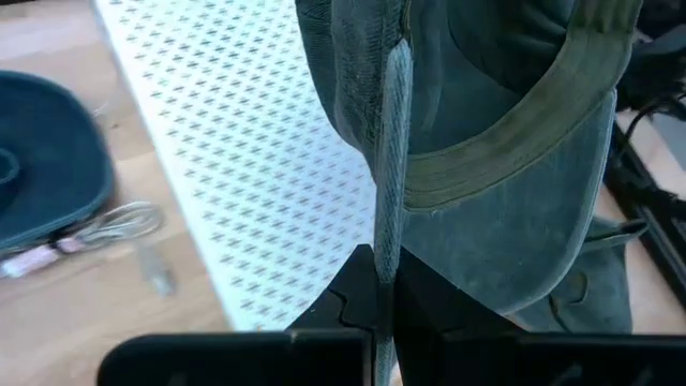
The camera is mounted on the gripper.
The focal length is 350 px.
viewer distance to the spot at (133, 323) - 12.4 in.
the spot at (283, 281) vs the spot at (595, 265) farther - The spot at (595, 265).
the spot at (155, 157) observed depth - 14.3 in.
nearer the camera, the spot at (368, 282) or the spot at (554, 343) - The spot at (554, 343).
line length the spot at (554, 343) to the spot at (155, 157) - 15.7 in.
the spot at (191, 354) z distance from camera - 1.4 in.
